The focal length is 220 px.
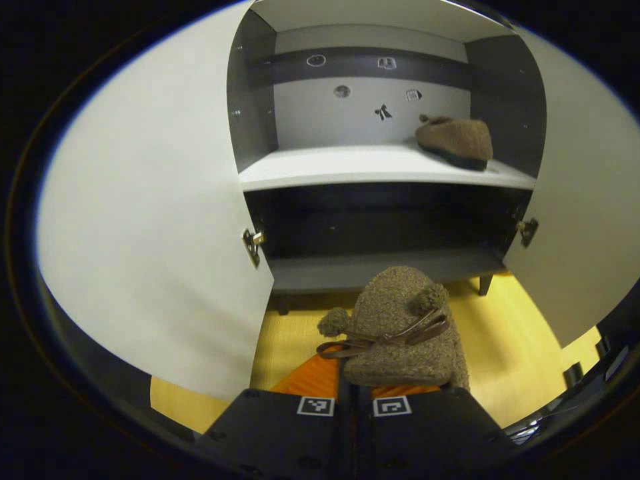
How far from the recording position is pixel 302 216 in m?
0.59

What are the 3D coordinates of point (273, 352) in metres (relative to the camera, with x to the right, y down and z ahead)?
(-0.111, 0.273, 0.397)

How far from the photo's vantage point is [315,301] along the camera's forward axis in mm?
507

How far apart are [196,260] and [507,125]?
1.948 feet

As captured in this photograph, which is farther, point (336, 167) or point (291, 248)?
point (291, 248)

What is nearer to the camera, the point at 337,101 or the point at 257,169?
the point at 257,169

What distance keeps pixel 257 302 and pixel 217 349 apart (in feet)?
0.42

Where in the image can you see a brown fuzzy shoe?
[403, 329]

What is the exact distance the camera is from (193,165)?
0.18m

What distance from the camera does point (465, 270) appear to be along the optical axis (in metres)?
0.35

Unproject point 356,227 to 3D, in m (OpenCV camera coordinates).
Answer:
(0.089, -0.037, 0.517)

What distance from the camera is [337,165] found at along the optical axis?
285 millimetres

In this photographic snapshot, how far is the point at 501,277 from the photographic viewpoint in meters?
0.44

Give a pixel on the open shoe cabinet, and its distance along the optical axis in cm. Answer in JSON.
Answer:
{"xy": [388, 167], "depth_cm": 25.8}

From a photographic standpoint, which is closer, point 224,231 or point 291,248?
point 224,231

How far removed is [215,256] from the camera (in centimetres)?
22.5

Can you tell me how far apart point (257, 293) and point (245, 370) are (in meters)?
0.14

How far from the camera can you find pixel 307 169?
0.28 m

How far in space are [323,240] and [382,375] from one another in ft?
1.35
